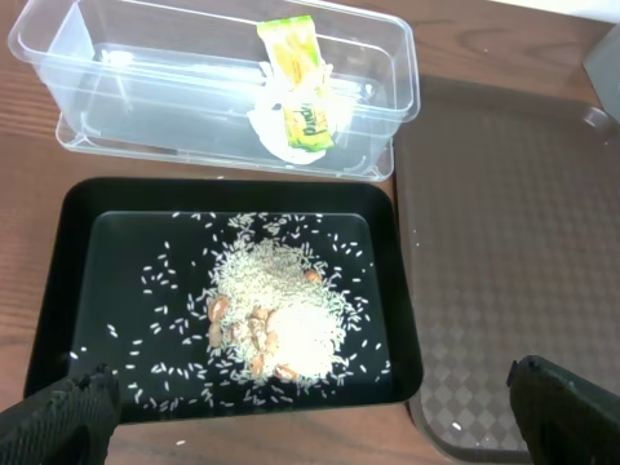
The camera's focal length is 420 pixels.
**How wide is the black tray at (x=124, y=215), so I know how far to open the claw? Round it.**
Around 19 cm

**What is the length of the black tray at (x=124, y=215) at its widest or tallest, whichever is longer? Round it.**
Around 28 cm

